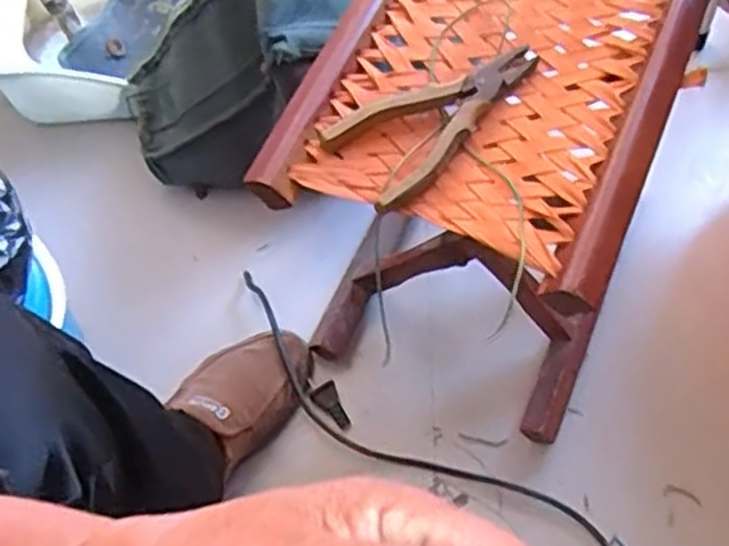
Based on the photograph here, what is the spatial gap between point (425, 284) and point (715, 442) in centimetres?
31.0

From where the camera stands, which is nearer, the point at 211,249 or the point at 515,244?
the point at 515,244

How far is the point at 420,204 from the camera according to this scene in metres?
0.55

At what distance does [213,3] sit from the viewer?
0.76m

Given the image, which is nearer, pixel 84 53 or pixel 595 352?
pixel 595 352

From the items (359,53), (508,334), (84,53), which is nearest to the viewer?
(359,53)

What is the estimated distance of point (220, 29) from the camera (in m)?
0.77

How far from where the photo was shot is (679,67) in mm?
551

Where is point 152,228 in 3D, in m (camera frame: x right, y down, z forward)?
(-0.233, -0.049, 0.896)

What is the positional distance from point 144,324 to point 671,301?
1.824ft

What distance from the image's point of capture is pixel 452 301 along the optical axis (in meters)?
0.78

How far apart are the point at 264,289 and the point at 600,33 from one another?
0.41 m

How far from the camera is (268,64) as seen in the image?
2.337 ft

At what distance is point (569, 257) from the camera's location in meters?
0.49

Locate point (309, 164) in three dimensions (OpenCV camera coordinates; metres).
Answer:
(-0.038, -0.075, 0.556)

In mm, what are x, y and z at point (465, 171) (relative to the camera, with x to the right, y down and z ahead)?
(71, -71, 557)

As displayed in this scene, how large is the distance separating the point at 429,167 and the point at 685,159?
1.510 feet

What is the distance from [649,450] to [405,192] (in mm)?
370

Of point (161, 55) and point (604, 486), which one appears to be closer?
point (604, 486)

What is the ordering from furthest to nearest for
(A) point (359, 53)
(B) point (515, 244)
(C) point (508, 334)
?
(C) point (508, 334) > (A) point (359, 53) > (B) point (515, 244)

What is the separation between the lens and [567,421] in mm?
735

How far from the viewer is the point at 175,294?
0.87 metres

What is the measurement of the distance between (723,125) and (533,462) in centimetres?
46.4
